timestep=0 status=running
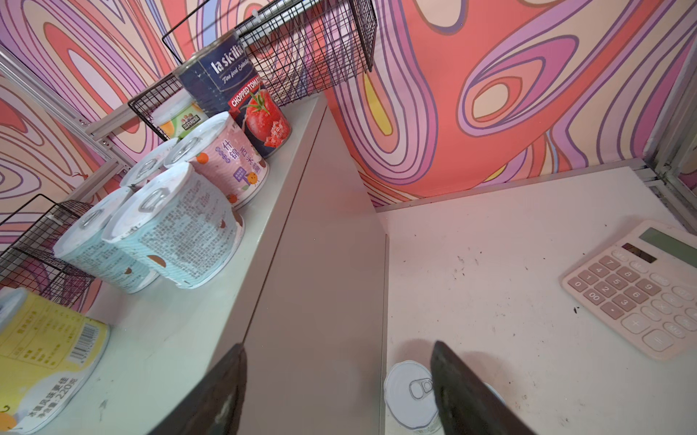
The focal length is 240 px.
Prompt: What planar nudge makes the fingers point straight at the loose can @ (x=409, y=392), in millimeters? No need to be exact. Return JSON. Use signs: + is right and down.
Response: {"right_mm": 105, "down_mm": 262}

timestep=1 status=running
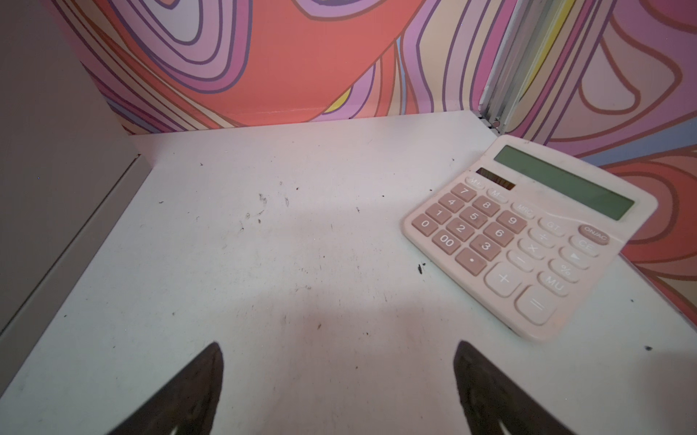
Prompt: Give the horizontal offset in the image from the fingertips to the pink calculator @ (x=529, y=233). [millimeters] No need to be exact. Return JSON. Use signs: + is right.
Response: {"right_mm": 153}

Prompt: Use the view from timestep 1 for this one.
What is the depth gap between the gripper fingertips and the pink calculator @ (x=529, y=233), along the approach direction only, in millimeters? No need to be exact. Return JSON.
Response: {"answer_mm": 101}

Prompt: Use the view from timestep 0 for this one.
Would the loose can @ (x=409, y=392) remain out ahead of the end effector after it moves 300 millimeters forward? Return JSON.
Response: {"answer": false}

